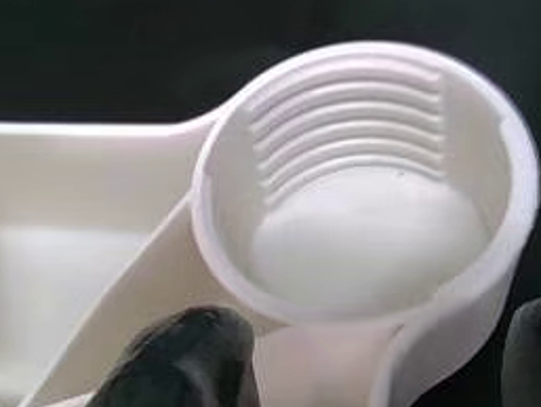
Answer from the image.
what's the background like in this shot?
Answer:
it's plain and very dark, almost black.
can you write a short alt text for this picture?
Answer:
a close-up of a white part with an empty round holder that has curved ridges on its inner wall, with dark gripper tips at the bottom and right edges.
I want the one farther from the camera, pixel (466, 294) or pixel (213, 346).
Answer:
pixel (466, 294)
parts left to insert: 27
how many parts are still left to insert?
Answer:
there are 27 parts left to insert.
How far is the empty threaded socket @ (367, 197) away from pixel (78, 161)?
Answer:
approx. 6 centimetres
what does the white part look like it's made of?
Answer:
it looks like smooth molded plastic.
